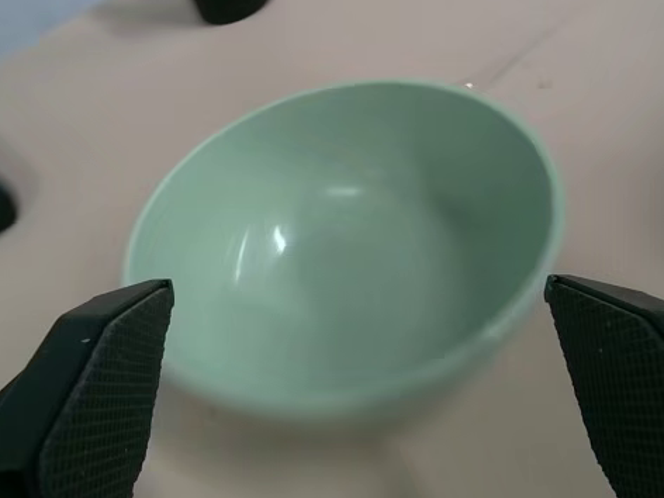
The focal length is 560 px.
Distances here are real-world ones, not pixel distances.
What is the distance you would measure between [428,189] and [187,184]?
9.5 centimetres

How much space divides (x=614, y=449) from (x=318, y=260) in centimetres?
15.5

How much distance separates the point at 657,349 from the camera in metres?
0.072

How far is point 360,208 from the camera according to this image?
238 millimetres

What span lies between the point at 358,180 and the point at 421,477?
125 millimetres

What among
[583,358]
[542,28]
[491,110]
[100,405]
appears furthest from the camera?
[542,28]

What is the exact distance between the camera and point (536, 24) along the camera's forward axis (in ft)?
1.080

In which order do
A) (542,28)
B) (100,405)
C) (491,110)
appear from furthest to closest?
(542,28) → (491,110) → (100,405)

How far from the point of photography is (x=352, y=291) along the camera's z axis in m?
0.214

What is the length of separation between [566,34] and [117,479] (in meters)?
0.328

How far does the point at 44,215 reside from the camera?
0.319m

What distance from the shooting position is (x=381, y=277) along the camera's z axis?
0.708 feet

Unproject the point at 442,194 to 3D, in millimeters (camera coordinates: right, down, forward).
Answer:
(42, -21, 216)

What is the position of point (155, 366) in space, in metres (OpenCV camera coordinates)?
(-0.030, 0.020, 0.092)

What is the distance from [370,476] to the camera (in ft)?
0.544

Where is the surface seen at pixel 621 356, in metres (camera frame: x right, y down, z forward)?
(0.041, 0.015, 0.080)

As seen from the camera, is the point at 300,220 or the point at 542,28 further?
the point at 542,28

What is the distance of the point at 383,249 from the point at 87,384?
0.169 m

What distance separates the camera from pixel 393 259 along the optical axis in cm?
22.0

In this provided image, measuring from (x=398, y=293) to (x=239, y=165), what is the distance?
0.280 ft

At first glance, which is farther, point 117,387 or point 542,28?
point 542,28

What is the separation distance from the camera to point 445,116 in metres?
0.206

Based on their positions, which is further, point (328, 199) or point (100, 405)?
point (328, 199)
